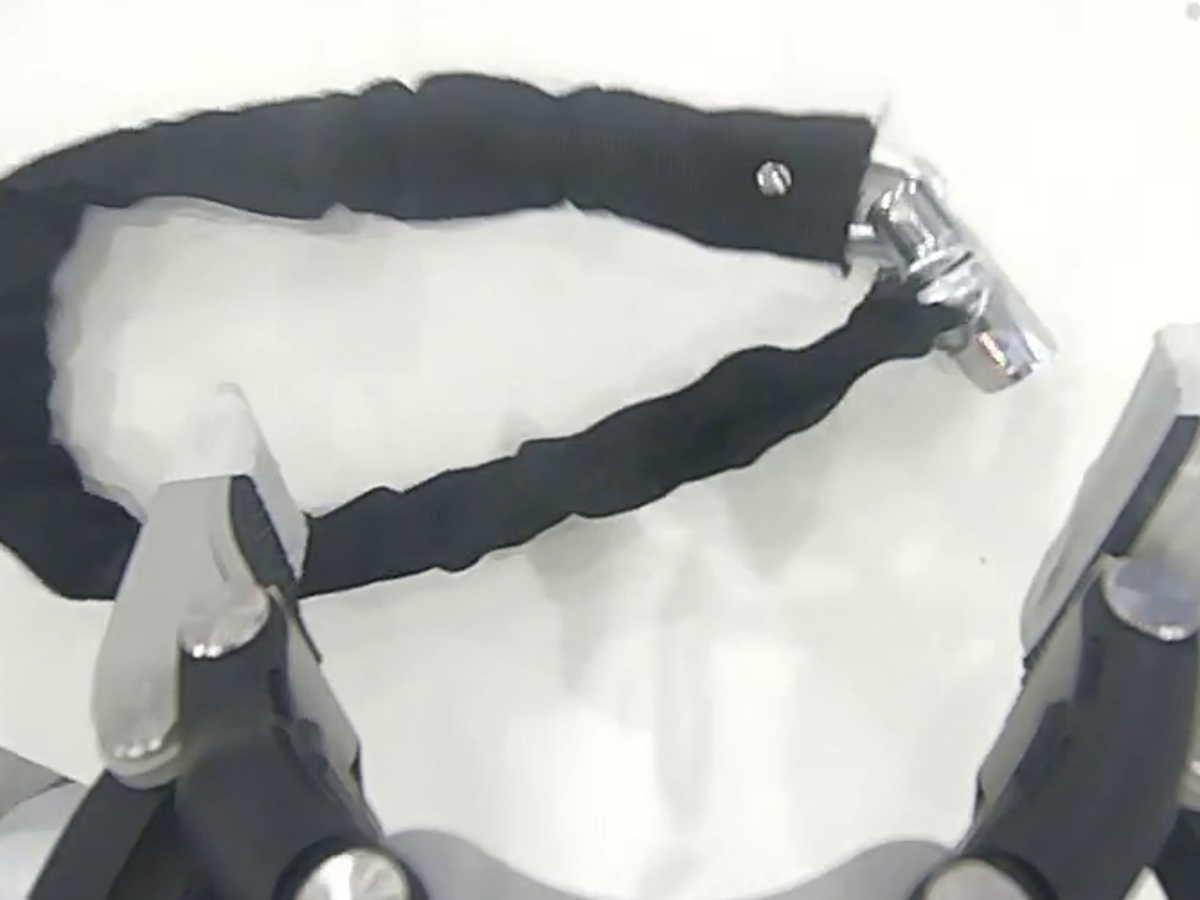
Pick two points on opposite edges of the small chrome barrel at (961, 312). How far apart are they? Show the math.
Physical span ≈ 5.5 cm
Edges: (864, 179), (1015, 385)
Span in the image = sqrt((1015 - 864)^2 + (385 - 179)^2) = 255 px
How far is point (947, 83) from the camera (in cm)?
19.9
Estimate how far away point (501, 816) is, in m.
0.22
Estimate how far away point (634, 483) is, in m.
0.19
